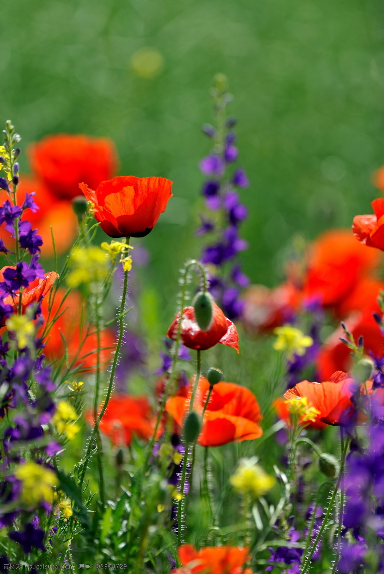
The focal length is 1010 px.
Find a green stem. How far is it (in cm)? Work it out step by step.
Pixel: (112, 378)
Edges: (81, 486), (127, 272)
Span in pixels = sqrt((127 - 81)^2 + (486 - 272)^2) = 219 px
True span: about 12.8 cm
Depth = focal length * true span / span in pixels = 1010 * 12.8 / 219 = 59.0 cm
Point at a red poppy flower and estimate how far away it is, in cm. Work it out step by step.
Pixel: (220, 412)
Edges: (167, 401), (260, 420)
Span in pixels = sqrt((260 - 167)^2 + (420 - 401)^2) = 95 px
True span: about 6.0 cm
Depth = focal length * true span / span in pixels = 1010 * 6.0 / 95 = 63.8 cm
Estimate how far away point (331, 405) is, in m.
0.574
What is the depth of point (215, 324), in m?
0.591
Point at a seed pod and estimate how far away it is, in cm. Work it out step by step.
Pixel: (203, 309)
Edges: (202, 291), (204, 330)
Span in pixels = sqrt((204 - 202)^2 + (330 - 291)^2) = 39 px
True span: about 2.2 cm
Depth = focal length * true span / span in pixels = 1010 * 2.2 / 39 = 57.0 cm
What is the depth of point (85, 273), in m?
0.521
